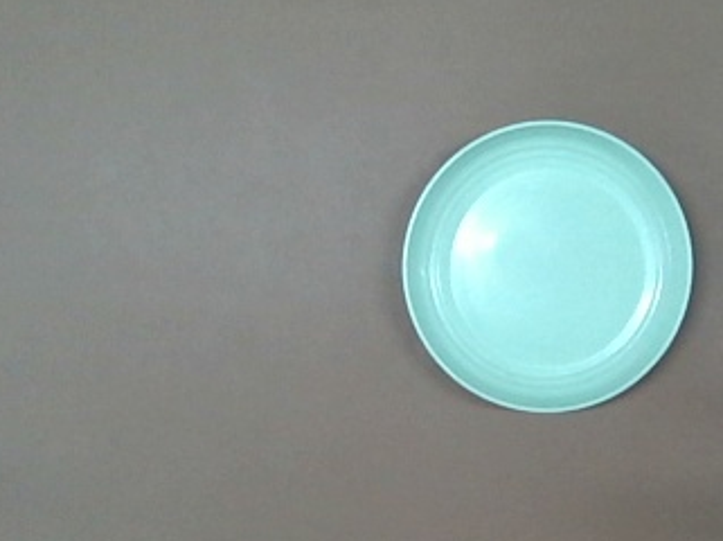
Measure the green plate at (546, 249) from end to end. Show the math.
Actual size ≈ 19.9 cm
Edges: (547, 122), (547, 411)
Size in pixels = 411 − 122 = 289 px
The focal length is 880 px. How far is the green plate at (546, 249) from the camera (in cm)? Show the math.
Distance from the camera = focal length × actual size / size in pixels = 880 × 19.9 / 289 = 60.6 cm
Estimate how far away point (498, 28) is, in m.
0.609
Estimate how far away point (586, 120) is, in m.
0.614
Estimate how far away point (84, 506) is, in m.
0.663
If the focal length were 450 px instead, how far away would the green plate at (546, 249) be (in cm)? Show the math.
Distance from the camera = focal length × actual size / size in pixels = 450 × 19.9 / 289 = 31.0 cm
